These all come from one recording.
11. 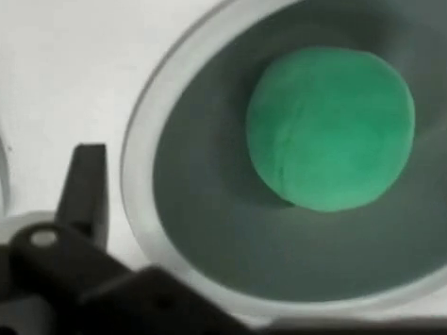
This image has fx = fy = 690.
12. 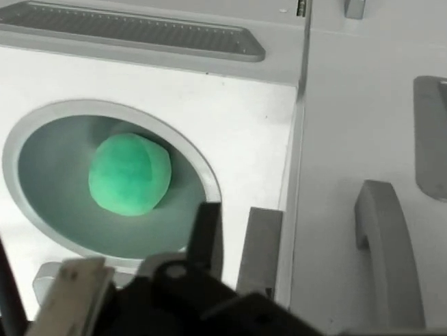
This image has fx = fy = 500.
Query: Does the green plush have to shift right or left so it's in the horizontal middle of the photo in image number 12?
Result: right
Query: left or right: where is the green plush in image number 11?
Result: right
